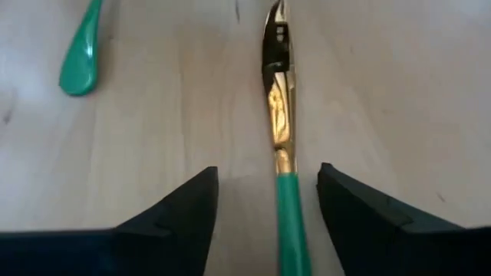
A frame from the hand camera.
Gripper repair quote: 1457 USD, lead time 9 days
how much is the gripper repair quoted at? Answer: The gripper repair is quoted at 1457 USD.
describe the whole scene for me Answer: A shiny gold utensil with a green handle lies lengthwise on pale wood, its lower end between two black gripper fingers. Part of another green item with a rounded end shows at the upper left. The rest of the surface is mostly clear.
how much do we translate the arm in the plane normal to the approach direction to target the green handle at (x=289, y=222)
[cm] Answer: right: 0.7 centimetres / down: 0.8 centimetres
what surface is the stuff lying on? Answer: A pale wooden surface, likely a tabletop.
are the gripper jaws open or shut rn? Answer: The jaws are open, with a clear gap between the two black fingers.
